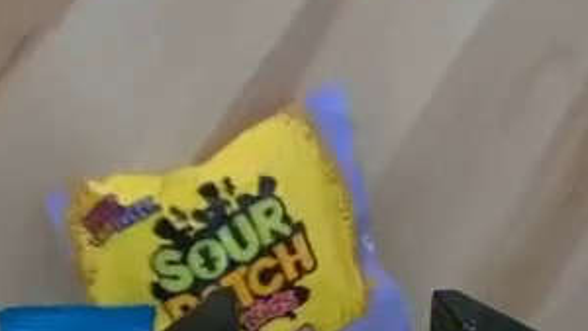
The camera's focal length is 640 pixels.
Find the distance between pixel [294, 214] and the camera. About 15.1 cm
Compute the depth of pixel [340, 51] in camera coordinates. About 17.3 cm
Estimate the camera's range to pixel [118, 8]. About 14.8 cm
